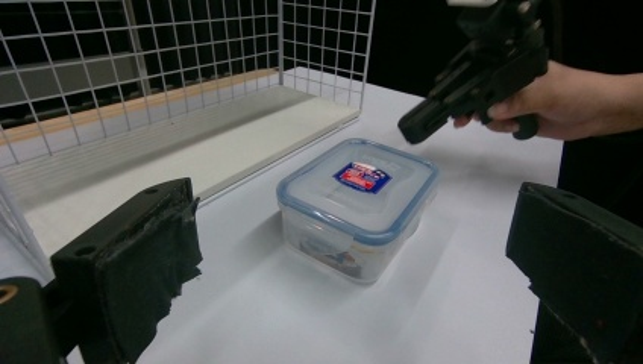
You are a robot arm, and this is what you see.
Camera distance of point (490, 91)? In mm, please. Digits only.
278
Point (445, 87) is how far from the camera? In mm, please. Digits only.
314
Of point (498, 311) and point (507, 146), which lies nearer to the camera?
point (498, 311)
Along the viewing direction, how far away is point (294, 296)? In mm, please. Digits only.
217
Depth to point (492, 304), please. In mm, please. Digits only.
221
Would you say point (17, 257) lies more than 600 mm from where the camera is?
no
Please give distance of point (17, 257) from point (294, 296). In mm, please. Digits only.
198
